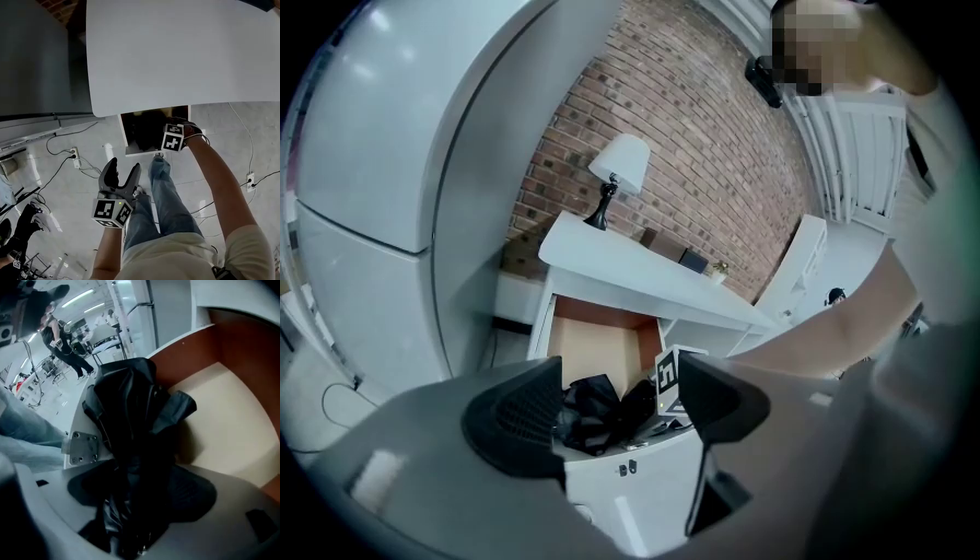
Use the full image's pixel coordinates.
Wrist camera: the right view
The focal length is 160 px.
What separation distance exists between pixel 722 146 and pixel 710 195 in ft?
1.05

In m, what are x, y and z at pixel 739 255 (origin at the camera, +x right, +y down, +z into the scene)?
(0.947, -0.193, 1.216)

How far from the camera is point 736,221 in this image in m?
1.04

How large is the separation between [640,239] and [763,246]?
128.1 centimetres

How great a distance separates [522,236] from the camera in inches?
26.58

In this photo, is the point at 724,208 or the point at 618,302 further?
the point at 724,208

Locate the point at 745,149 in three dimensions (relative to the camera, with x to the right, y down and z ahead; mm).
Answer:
(789, -860, 786)

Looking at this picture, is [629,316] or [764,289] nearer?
[629,316]

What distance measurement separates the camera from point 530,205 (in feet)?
2.06

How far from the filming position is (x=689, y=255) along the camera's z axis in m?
0.86

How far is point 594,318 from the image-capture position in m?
0.44

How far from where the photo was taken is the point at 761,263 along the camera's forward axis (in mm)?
1390

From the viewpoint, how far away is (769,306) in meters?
1.44

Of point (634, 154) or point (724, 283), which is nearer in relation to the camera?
point (634, 154)

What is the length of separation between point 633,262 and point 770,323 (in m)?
0.88

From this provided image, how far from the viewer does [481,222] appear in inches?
12.52

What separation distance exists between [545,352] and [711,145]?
3.882ft

